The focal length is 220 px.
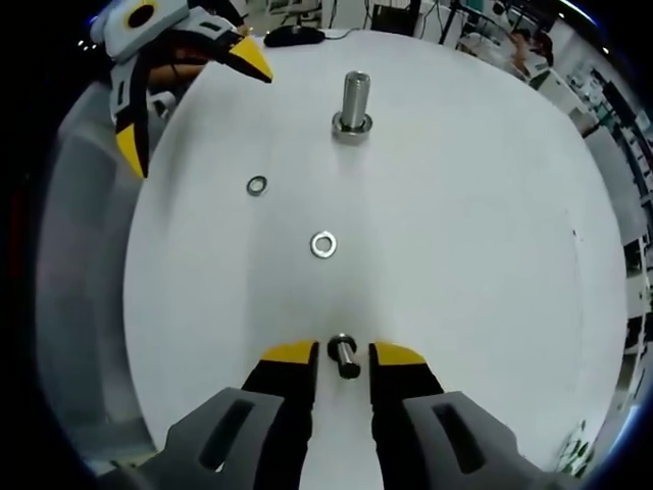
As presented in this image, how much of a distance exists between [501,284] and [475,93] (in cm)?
31.1

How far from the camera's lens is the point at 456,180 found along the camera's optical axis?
0.576 ft

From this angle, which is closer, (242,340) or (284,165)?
(242,340)

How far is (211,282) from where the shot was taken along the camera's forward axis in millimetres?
146

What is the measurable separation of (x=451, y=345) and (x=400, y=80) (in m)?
0.315

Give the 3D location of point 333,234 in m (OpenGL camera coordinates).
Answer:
(-0.001, 0.011, -0.158)

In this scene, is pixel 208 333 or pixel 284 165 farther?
pixel 284 165

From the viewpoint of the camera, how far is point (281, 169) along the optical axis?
172 mm

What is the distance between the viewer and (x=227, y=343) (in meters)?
0.135

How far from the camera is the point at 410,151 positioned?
0.181 m

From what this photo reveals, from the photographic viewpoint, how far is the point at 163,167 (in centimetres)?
17.5

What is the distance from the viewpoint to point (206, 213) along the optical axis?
6.32 inches

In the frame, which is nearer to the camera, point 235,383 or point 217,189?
point 235,383

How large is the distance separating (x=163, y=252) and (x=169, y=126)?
0.191 m

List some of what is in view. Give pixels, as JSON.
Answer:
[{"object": "small bolt", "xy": [342, 357]}]

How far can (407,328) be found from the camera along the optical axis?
0.142 metres

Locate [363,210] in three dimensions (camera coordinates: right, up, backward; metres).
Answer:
(0.022, 0.030, -0.164)

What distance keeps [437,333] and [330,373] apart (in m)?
0.084
